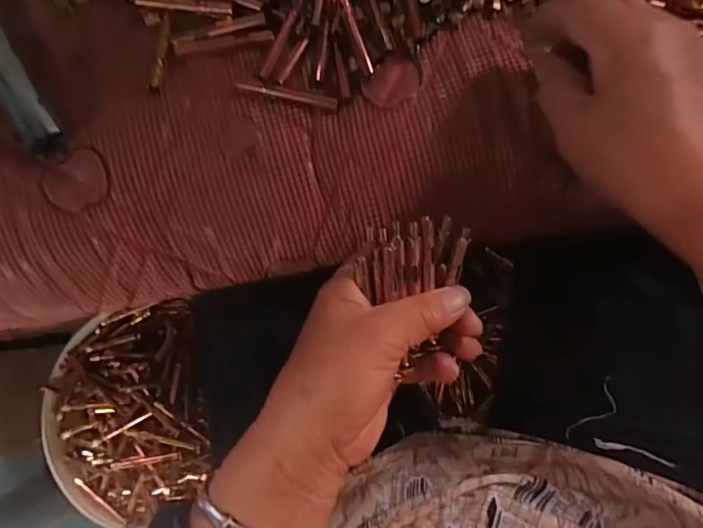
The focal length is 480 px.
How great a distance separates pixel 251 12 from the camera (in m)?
0.284

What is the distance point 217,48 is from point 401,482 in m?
0.283

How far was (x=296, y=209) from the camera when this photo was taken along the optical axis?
0.283 m

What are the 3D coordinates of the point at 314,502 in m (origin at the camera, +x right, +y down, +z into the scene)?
(-0.016, 0.107, 0.215)

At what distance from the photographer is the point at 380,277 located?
239 millimetres

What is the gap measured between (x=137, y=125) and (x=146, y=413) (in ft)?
1.026

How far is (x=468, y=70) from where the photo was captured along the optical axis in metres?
0.280

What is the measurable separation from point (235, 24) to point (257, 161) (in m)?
0.084

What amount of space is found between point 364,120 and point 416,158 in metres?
0.038

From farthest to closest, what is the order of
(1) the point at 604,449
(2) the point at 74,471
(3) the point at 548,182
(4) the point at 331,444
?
(2) the point at 74,471 > (1) the point at 604,449 > (3) the point at 548,182 > (4) the point at 331,444

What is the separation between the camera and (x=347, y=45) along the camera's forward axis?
0.281 meters

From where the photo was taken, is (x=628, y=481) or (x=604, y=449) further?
(x=604, y=449)

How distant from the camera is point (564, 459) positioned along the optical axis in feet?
0.968

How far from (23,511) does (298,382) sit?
702 mm

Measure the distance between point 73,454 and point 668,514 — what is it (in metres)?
0.546

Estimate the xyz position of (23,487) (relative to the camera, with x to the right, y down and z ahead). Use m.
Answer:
(-0.458, 0.312, 0.671)

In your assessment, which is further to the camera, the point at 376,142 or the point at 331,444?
the point at 376,142

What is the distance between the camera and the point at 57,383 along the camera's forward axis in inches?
19.96

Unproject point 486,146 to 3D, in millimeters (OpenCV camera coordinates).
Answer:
(76, -66, 272)

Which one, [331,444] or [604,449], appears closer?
[331,444]

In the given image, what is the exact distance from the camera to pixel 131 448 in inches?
19.28

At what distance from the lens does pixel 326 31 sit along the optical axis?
0.284m

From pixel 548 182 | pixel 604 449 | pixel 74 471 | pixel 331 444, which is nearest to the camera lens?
pixel 331 444
